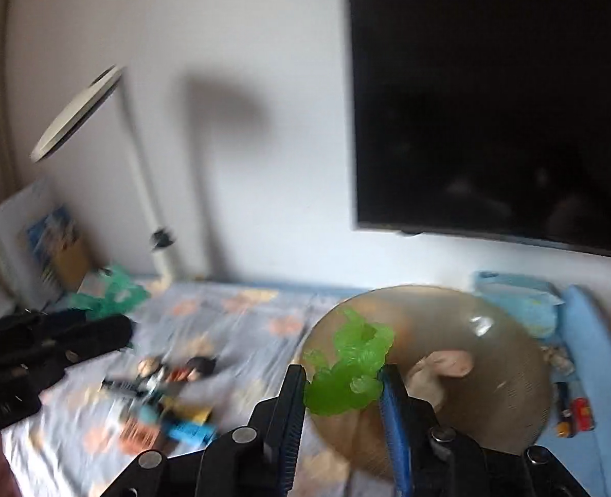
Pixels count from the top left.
(1) In the actual world, the spot at pixel (532, 407) is how far from the spot at pixel (524, 186)?
Solution: Measured in 3D, the distance from the spot at pixel (532, 407) to the spot at pixel (524, 186) is 22.7 cm.
(2) how far the spot at pixel (575, 474) from the spot at pixel (107, 311)
Solution: The straight-line distance between the spot at pixel (575, 474) and the spot at pixel (107, 311) is 44.6 cm.
(3) How much farther away does the spot at pixel (491, 313) sit than the spot at pixel (575, 474)?
Solution: Measured from the camera, the spot at pixel (491, 313) sits behind the spot at pixel (575, 474) by 15.7 cm.
(4) Is the spot at pixel (266, 116) more in the foreground than the spot at pixel (515, 173)? True or false?
Solution: False.
(5) Depth to the spot at pixel (532, 407), please.
Solution: In camera coordinates, the spot at pixel (532, 407) has a depth of 21.1 cm.
(6) is the camera less than 40 cm away from the spot at pixel (524, 186)
True or false?
Solution: True.
(7) Can you tell if the spot at pixel (107, 311) is more than 10 cm away from the camera? True or false?
Solution: True.
(8) How far is it from the spot at pixel (266, 116) over to the spot at pixel (515, 173)?
Solution: The Euclidean distance from the spot at pixel (266, 116) to the spot at pixel (515, 173) measures 33.7 cm.
